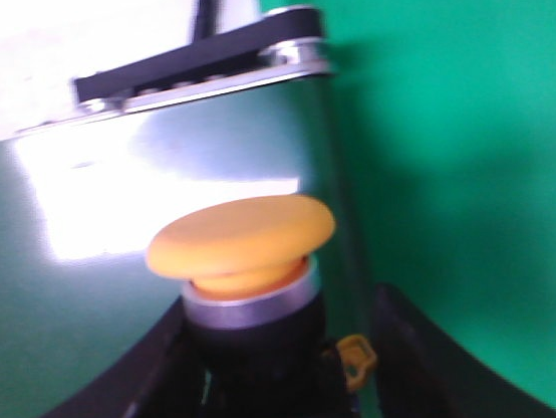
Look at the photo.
farther from lens, the surface at (61, 23) or the surface at (103, 74):
The surface at (61, 23)
direct distance the surface at (213, 236)–the surface at (259, 387):
29 millimeters
camera depth of the surface at (259, 387):
94 millimeters
the surface at (259, 379) observed depth:
94 millimeters
